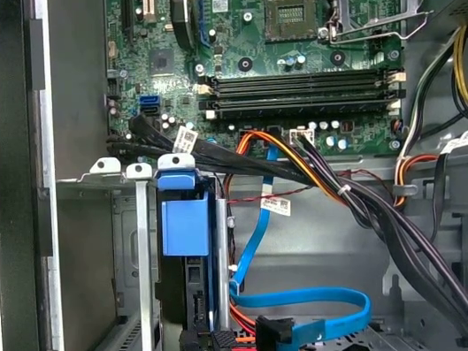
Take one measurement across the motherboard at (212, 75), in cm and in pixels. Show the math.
Actual span ≈ 23.8 cm
Edges: (108, 75), (403, 75)
Span in the image = 403 − 108 = 295 px
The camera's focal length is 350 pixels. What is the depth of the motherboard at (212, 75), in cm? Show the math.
Depth = focal length × actual span / span in the image = 350 × 23.8 / 295 = 28.2 cm
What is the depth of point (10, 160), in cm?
15.6
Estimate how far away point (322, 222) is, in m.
0.310
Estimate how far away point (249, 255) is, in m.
0.249
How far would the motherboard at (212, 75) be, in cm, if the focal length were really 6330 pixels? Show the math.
Depth = focal length × actual span / span in the image = 6330 × 23.8 / 295 = 510.7 cm
